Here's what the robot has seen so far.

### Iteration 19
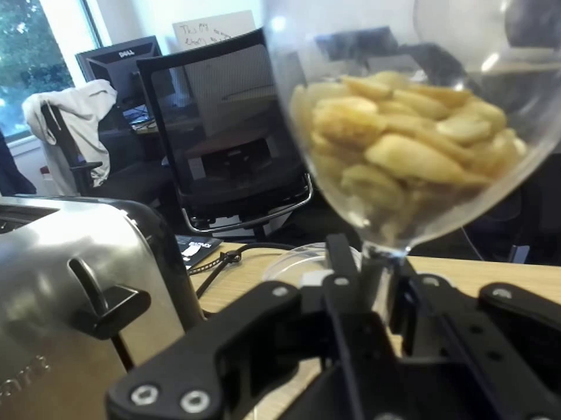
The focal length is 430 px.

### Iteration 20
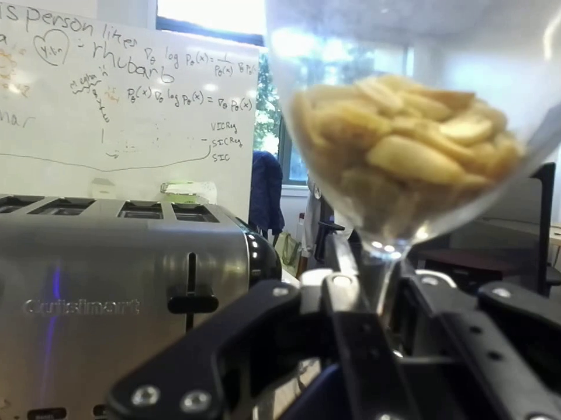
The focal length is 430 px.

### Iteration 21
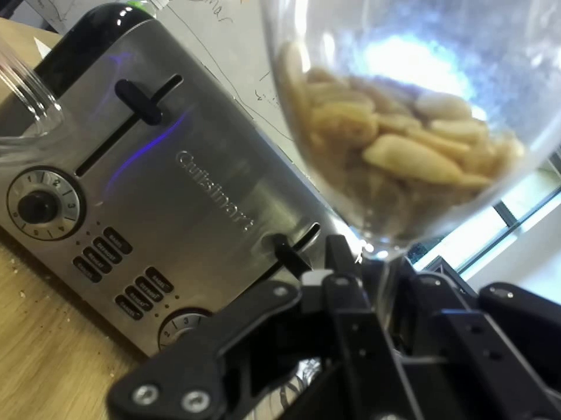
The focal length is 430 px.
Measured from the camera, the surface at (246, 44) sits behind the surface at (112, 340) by 0.74 metres.
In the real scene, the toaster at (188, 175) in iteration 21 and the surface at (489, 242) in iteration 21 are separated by 4.19 metres, point to point.
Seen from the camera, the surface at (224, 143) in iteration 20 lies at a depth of 1.10 metres.
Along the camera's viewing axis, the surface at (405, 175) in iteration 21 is 0.11 metres out.
